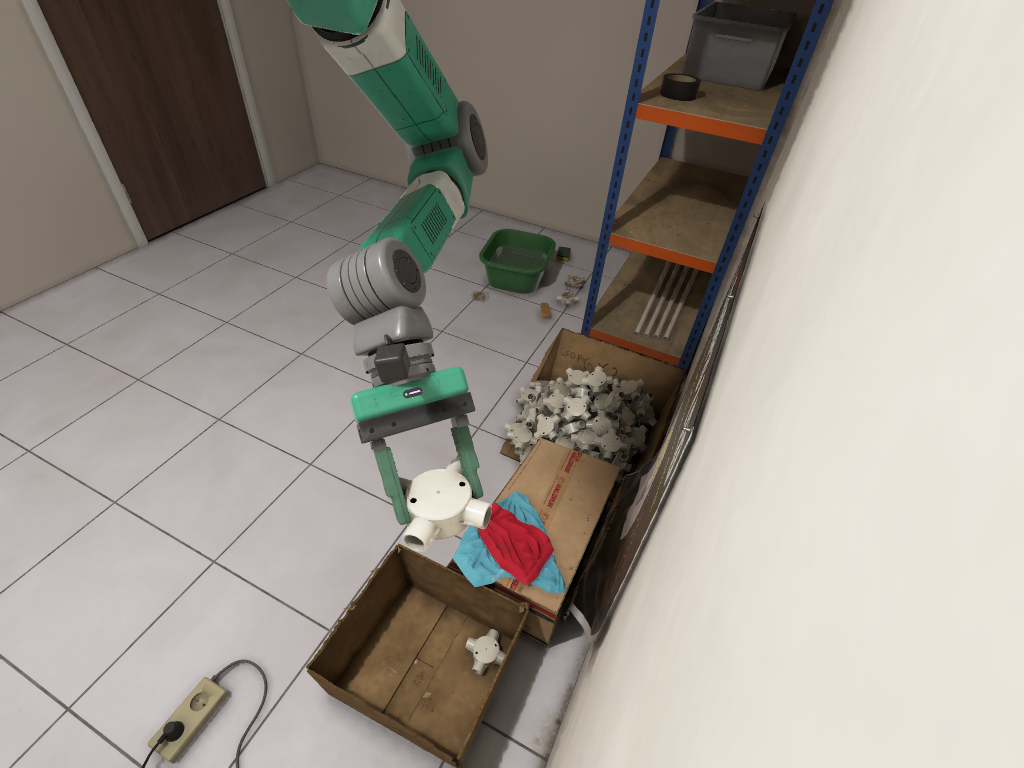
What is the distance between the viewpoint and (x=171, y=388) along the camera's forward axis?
189.5 centimetres

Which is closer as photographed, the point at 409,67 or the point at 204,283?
the point at 409,67

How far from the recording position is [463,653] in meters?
1.30

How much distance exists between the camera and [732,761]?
4.20 inches

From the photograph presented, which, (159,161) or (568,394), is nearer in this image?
(568,394)

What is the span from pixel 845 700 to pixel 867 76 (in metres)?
0.34

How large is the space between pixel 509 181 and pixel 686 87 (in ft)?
4.72

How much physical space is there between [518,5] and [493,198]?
92.5 centimetres

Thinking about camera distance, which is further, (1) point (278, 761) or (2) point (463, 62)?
(2) point (463, 62)

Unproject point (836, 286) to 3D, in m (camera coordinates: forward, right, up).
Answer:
(0.174, 0.108, 0.033)

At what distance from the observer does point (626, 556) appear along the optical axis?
3.127ft

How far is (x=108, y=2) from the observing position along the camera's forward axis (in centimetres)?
211.5

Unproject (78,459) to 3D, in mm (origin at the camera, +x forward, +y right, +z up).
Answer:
(1651, -1370, -239)

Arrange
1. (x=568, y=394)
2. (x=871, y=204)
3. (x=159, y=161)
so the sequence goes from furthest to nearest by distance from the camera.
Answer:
(x=159, y=161), (x=568, y=394), (x=871, y=204)

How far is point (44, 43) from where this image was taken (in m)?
1.97

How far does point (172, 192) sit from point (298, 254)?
713mm

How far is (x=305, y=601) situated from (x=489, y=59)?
2.49 m

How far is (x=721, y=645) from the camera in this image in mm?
147

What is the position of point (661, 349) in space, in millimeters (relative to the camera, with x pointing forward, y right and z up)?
(2078, 595, 137)

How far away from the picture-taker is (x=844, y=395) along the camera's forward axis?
12.4cm

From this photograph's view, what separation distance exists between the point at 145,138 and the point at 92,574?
2023 mm

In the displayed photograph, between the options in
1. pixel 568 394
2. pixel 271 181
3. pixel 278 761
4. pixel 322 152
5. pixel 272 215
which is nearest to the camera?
pixel 278 761

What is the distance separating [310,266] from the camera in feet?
8.30
